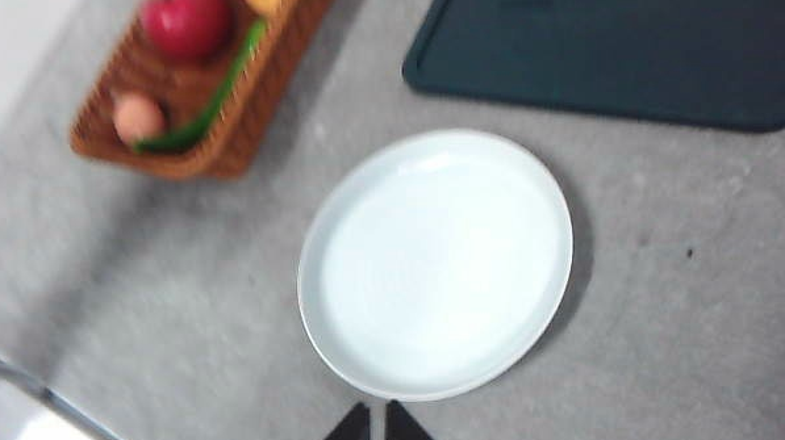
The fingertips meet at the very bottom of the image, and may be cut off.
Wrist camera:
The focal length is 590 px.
Measured sideways from the fingers, the position of the plate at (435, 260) is 4 cm right.
Measured at the fingertips, my distance to the green vegetable is 42 cm.
Depth-wise, along the approach, the plate lies in front of the fingers by 26 cm.
